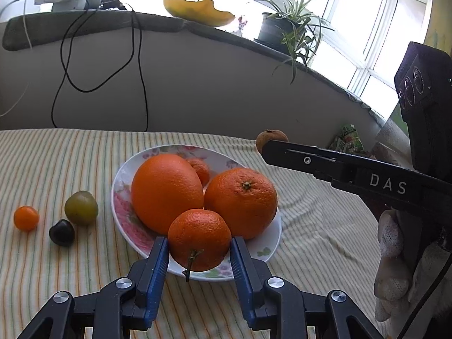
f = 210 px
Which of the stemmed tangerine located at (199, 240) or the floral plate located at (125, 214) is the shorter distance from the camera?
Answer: the stemmed tangerine
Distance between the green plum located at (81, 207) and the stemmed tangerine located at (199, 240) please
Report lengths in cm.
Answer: 12.4 centimeters
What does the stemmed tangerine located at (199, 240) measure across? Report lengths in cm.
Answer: 3.5 centimeters
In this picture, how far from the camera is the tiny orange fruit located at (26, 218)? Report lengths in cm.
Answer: 15.0 centimeters
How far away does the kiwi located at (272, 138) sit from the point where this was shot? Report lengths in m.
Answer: 0.158 meters
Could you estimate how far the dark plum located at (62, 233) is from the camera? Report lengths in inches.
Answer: 6.1 inches
